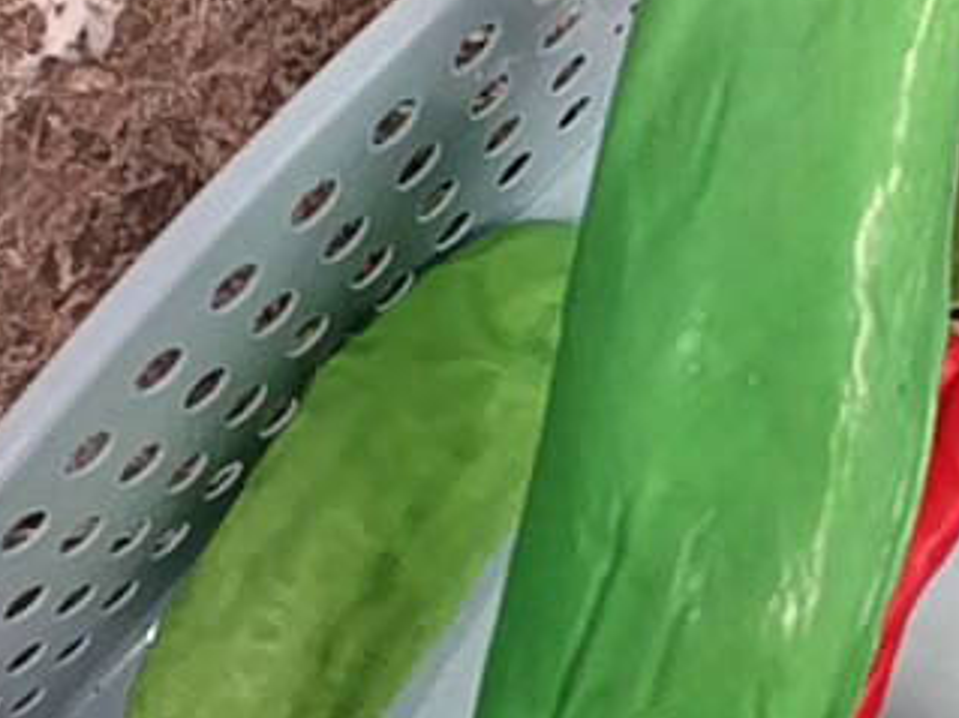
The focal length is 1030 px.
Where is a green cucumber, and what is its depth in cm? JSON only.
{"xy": [720, 509], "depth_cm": 7.9}
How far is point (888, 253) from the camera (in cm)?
7.8
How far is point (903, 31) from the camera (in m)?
0.077
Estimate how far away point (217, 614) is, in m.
0.146
